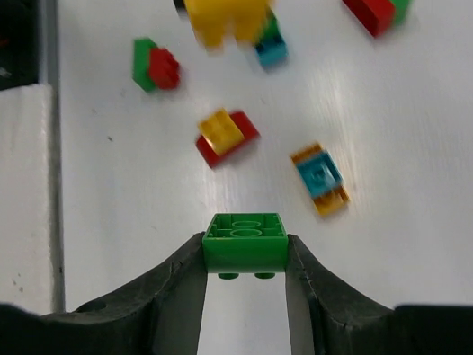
Query: Suppose a caption reads 'the green lego at pixel (142, 45) appears on the right side of the yellow lego at pixel (218, 128)'. Is the caption in error?
Result: yes
Query: Hit the green lego at pixel (142, 45) from its left side, as seen in the image: would it move toward the picture's middle?
Result: yes
